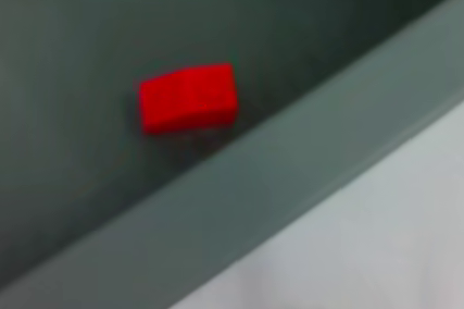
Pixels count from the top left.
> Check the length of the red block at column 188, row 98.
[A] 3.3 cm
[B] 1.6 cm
A
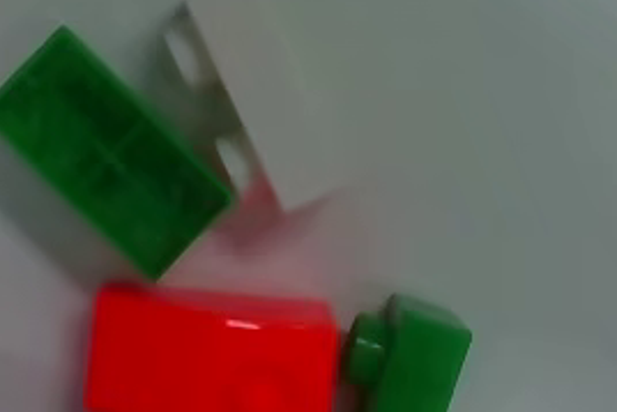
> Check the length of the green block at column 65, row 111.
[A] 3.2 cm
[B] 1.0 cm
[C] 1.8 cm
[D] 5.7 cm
A
